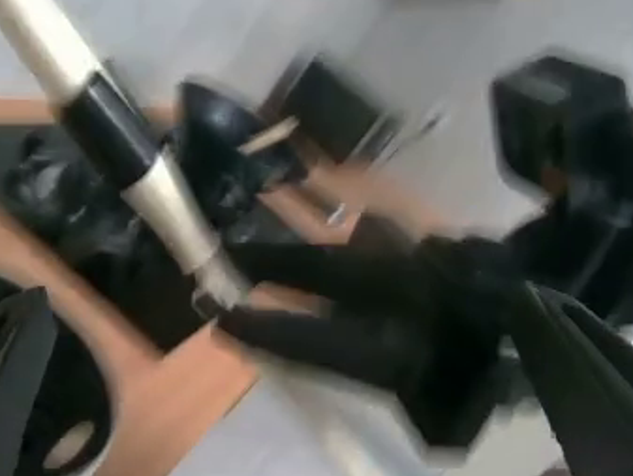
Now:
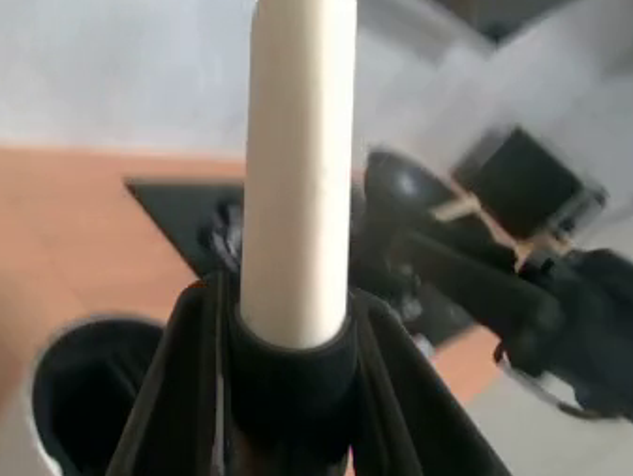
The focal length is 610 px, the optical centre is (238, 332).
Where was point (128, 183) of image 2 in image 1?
out of view
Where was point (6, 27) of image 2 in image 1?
out of view
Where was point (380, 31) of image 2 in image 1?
out of view
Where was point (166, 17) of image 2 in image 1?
out of view
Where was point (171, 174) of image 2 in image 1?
out of view
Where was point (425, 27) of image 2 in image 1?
out of view
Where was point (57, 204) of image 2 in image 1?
out of view
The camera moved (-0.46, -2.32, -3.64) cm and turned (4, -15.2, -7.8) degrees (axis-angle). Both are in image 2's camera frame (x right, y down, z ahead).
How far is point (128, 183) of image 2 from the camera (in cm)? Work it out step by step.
Same point in image 1: out of view, so can't triangulate
Estimated depth ≈ 89.1 cm
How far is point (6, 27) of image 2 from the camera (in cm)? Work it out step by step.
Same point in image 1: out of view, so can't triangulate
Estimated depth ≈ 67.1 cm
